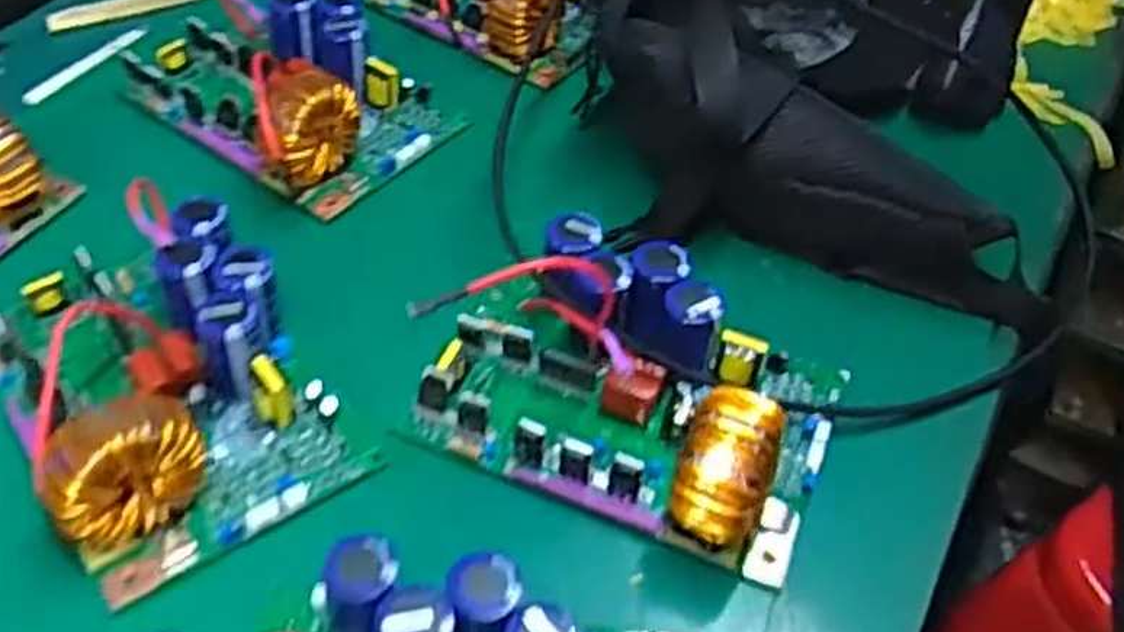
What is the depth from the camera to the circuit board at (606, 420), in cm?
53.4
